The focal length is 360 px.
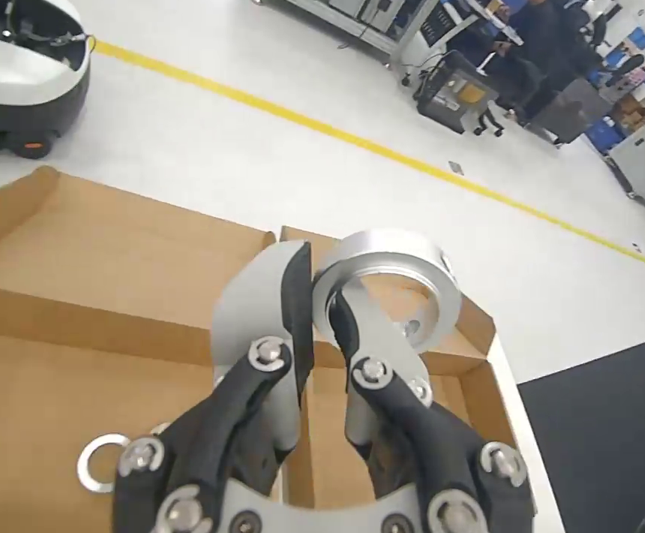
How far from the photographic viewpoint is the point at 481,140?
10.537 ft

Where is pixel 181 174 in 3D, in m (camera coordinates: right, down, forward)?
(-0.566, -0.368, 1.434)

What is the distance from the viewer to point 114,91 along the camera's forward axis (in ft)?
4.86

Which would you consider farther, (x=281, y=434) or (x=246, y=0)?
(x=246, y=0)

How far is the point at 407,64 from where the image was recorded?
10.121 ft

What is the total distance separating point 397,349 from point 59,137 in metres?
1.51

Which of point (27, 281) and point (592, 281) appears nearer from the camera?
point (27, 281)

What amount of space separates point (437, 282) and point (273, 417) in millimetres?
67

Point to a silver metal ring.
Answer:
[392,275]

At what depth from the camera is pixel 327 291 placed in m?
0.13

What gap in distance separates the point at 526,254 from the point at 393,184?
1185 millimetres

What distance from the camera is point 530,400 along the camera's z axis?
1195 mm

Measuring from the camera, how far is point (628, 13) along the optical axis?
346.8cm

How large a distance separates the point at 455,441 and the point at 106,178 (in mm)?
1475

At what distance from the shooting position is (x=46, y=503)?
0.28m

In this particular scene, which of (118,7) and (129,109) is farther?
(118,7)

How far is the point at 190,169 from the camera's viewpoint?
146.7cm

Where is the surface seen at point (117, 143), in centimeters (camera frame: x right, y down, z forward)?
(-78.7, -47.3, 135.9)
